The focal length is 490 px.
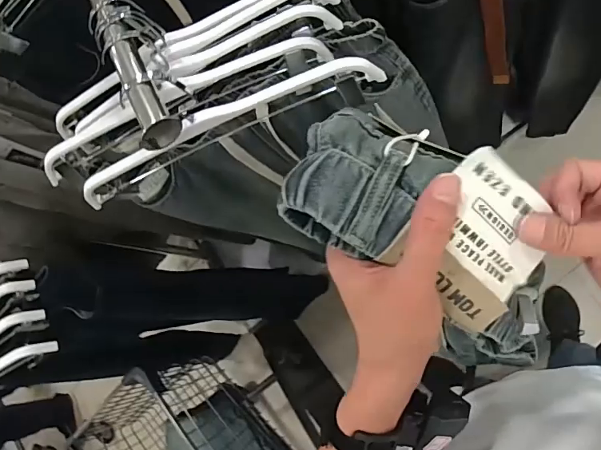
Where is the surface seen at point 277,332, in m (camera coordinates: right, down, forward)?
(-0.084, 0.354, 1.621)

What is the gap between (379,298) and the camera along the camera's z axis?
27.1 cm

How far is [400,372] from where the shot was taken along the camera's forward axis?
10.97 inches

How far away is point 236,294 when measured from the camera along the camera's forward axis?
1.55 m

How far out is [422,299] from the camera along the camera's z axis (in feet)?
0.87

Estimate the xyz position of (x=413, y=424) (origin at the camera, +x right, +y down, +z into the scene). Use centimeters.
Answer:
(7.6, 14.2, 32.3)

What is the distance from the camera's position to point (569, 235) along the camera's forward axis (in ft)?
0.81

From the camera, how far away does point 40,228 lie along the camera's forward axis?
95.6cm

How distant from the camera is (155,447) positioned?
1.16 metres

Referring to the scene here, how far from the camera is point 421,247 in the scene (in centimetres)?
25.8

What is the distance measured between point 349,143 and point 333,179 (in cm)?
2.7

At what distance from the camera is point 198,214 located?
728mm

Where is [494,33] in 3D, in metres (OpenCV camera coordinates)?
(0.299, -0.323, 0.720)
